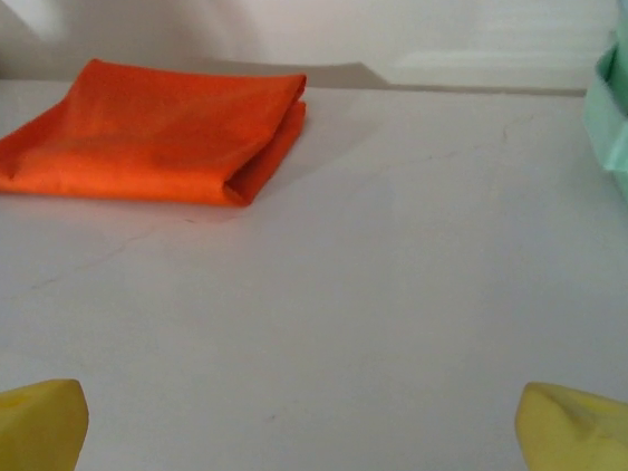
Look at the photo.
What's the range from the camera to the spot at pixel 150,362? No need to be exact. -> 22 centimeters
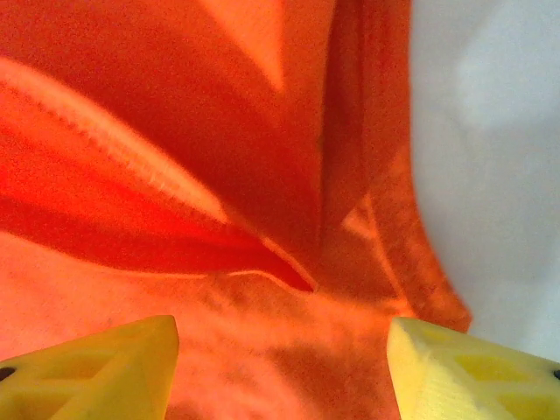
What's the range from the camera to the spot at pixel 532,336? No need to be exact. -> 11 centimeters
